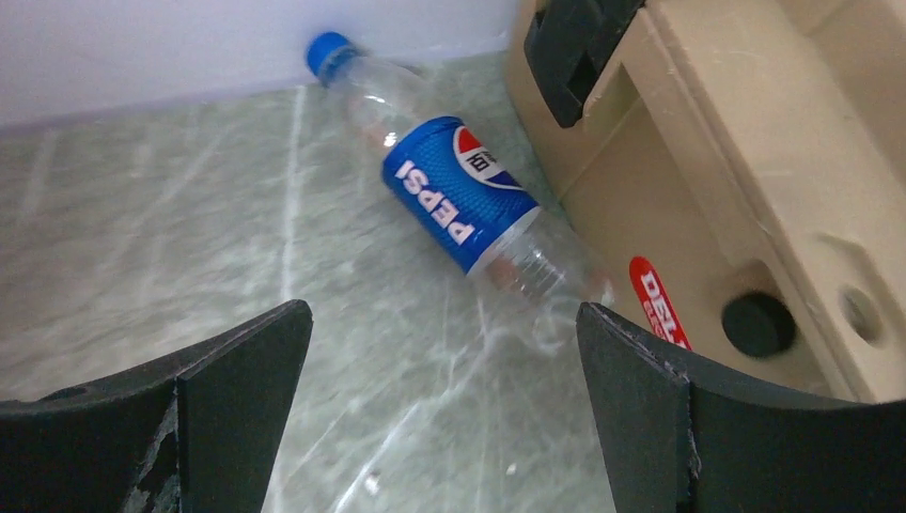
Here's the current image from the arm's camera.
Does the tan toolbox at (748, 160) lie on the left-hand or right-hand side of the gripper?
right
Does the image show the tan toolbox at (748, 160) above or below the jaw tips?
above
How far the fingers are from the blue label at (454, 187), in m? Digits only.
0.110
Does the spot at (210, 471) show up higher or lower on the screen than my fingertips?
lower
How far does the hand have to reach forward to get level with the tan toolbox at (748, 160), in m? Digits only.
0.017
